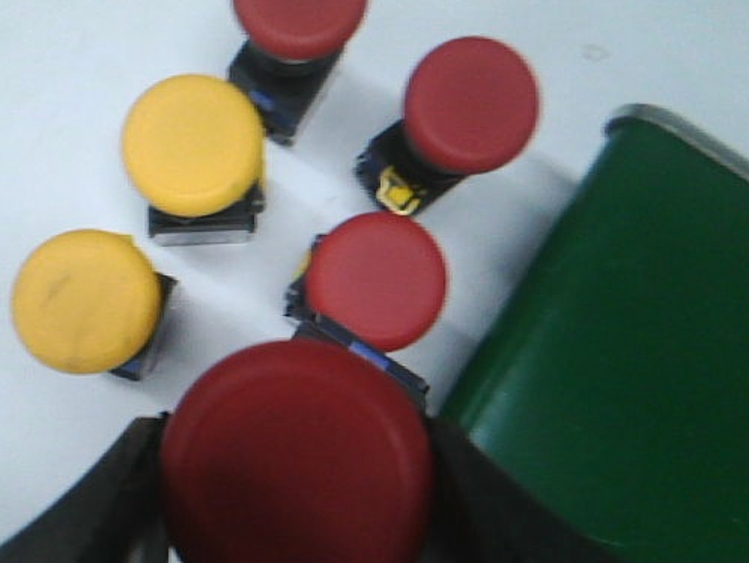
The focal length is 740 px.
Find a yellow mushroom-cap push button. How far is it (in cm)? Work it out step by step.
Location: (191, 146)
Endpoints: (124, 160), (262, 157)
Apparent size = √((262 - 124)² + (160 - 157)²) = 138 px
Actual size ≈ 3.7 cm
Depth = focal length · actual size / apparent size = 740 · 3.7 / 138 = 19.8 cm
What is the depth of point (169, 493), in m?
0.108
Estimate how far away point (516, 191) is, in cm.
28.0
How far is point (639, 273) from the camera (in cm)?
20.7
